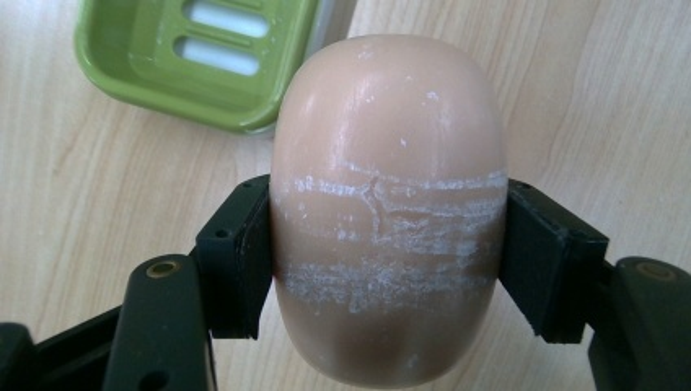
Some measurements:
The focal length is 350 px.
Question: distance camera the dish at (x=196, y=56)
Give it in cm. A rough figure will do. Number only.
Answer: 16

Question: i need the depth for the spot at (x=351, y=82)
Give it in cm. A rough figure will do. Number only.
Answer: 8

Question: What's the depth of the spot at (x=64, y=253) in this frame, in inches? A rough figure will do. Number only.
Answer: 7

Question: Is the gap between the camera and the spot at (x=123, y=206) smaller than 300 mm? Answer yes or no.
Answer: yes

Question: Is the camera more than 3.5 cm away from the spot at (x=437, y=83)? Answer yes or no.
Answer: yes

